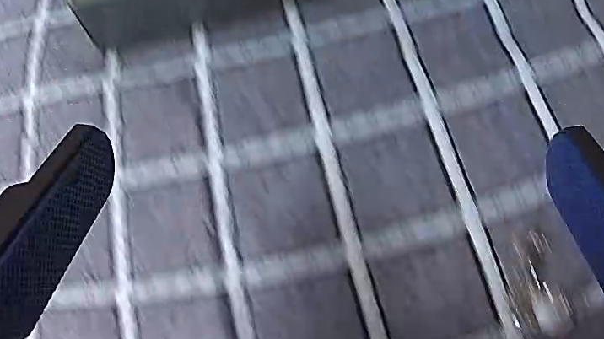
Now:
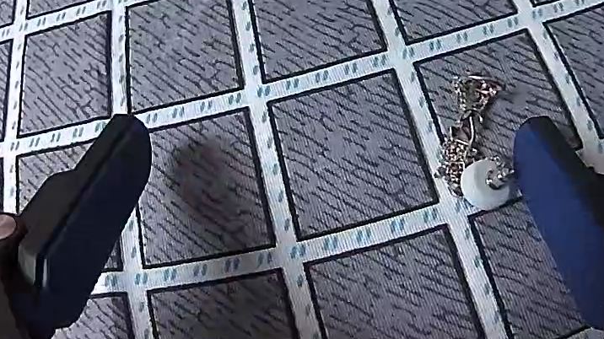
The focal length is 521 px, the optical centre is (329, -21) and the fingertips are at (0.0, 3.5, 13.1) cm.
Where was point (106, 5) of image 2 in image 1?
[204, 165]
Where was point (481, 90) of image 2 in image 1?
[533, 239]
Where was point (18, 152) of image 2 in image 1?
[136, 301]
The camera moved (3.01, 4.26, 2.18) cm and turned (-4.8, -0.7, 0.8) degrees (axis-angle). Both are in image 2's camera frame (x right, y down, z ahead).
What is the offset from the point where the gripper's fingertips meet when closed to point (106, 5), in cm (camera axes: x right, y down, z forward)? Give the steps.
Same point in image 1: (204, 165)
Lens distortion: too large to triangulate
Depth by eye ~ 15.6 cm
Right of the camera ~ -7.1 cm
Down from the camera ~ 0.8 cm
Offset = (right, down, depth) - fingertips = (-7.1, 0.8, 15.6) - (0.0, 3.5, 13.1) = (-7.1, -2.7, 2.5) cm
Between the fingers? no
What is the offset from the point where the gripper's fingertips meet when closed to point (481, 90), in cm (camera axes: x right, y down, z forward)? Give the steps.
Same point in image 1: (533, 239)
Lens distortion: too large to triangulate
Depth by eye ~ 12.8 cm
Right of the camera ~ 3.9 cm
Down from the camera ~ 2.8 cm
Offset = (right, down, depth) - fingertips = (3.9, 2.8, 12.8) - (0.0, 3.5, 13.1) = (3.9, -0.7, -0.3) cm
Between the fingers? maybe
